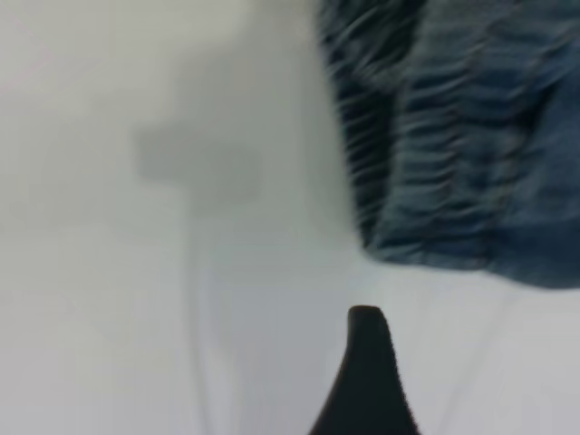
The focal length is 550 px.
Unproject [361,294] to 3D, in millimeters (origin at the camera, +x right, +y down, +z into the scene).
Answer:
(30, 33, 257)

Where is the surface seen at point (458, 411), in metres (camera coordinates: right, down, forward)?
(0.085, 0.099, 0.293)

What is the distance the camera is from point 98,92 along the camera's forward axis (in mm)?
211

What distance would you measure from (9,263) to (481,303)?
0.212 m

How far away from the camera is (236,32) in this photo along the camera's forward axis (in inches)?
8.09

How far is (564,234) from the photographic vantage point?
0.215m

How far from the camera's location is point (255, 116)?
0.717 ft

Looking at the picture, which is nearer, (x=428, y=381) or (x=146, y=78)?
(x=146, y=78)

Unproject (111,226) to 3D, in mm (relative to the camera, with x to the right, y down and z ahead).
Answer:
(-77, 1, 233)

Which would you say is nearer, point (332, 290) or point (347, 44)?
point (347, 44)

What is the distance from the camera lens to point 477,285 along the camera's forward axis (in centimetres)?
26.1

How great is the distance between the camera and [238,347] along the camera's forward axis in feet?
0.869

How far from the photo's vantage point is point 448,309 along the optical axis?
0.266m

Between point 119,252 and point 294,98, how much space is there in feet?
0.326

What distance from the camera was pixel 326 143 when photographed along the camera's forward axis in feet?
0.739

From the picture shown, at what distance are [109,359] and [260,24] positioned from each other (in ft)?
0.542

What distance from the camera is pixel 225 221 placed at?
0.236 meters

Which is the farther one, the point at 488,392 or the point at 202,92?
the point at 488,392

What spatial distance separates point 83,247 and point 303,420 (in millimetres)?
139

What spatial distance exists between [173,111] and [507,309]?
7.05 inches

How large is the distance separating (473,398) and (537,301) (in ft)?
0.207
